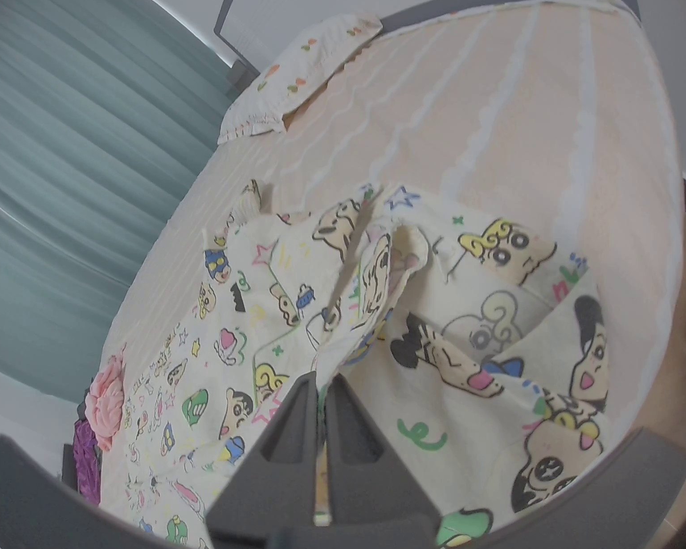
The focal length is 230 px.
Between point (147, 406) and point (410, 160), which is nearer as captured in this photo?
point (410, 160)

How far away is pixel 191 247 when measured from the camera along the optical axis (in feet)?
1.487

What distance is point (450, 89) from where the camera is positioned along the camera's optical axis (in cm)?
18.8

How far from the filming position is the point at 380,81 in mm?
279

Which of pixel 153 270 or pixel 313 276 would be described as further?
pixel 153 270

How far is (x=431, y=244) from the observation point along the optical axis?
0.125 m

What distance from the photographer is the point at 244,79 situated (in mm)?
999

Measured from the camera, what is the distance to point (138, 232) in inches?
45.17

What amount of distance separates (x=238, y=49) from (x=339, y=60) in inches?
35.19

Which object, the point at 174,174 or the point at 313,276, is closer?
the point at 313,276

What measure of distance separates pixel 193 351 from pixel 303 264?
208 mm

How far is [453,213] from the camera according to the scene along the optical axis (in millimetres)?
132

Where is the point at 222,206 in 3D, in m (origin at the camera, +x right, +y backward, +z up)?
(-0.254, -0.432, 0.142)

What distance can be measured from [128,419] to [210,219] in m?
0.466

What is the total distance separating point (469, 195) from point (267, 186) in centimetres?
28.0

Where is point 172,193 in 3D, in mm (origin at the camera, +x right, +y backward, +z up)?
(-1100, -1193, 514)

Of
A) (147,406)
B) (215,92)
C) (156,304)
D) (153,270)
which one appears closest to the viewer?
(147,406)

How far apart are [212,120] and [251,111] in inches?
44.46

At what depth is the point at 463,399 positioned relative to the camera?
0.095 meters

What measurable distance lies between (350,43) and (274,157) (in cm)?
36.0

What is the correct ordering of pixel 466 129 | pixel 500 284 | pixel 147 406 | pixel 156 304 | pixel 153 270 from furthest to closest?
pixel 153 270
pixel 156 304
pixel 147 406
pixel 466 129
pixel 500 284

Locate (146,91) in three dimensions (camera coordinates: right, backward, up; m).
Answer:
(-1.141, -0.805, 1.079)

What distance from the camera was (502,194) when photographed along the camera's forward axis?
0.410 ft
